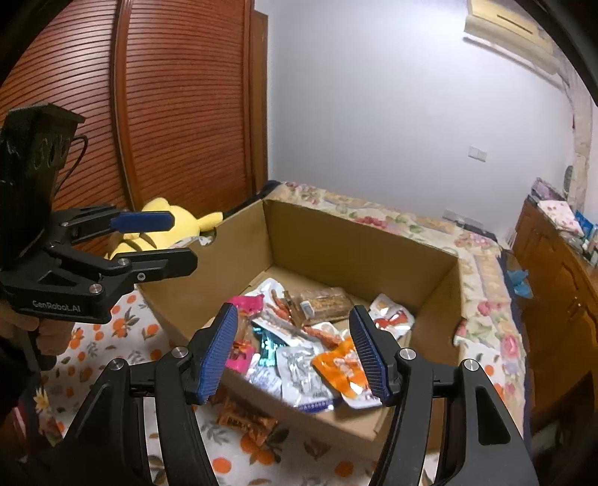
Tell me if the surface at (365, 292) is beyond 9.4 inches from the camera. Yep.
I'm wondering how far the surface at (392, 107) is from the surface at (188, 92). In inches, please. About 59.9 inches, straight-line.
Report the depth value at the surface at (346, 132). In inches, please. It's about 70.3 inches away.
Find which of the surface at (188, 92) and the surface at (424, 172) lies farther from the camera. It would be the surface at (424, 172).
Which one is closer up, the surface at (392, 107) or the surface at (293, 343)? The surface at (293, 343), I think.
I want to know how far the surface at (424, 172) is from the surface at (365, 292). In inches, please. My estimate is 69.7 inches.
Give me the depth of the surface at (306, 383). In inches, please. 8.6 inches, roughly.
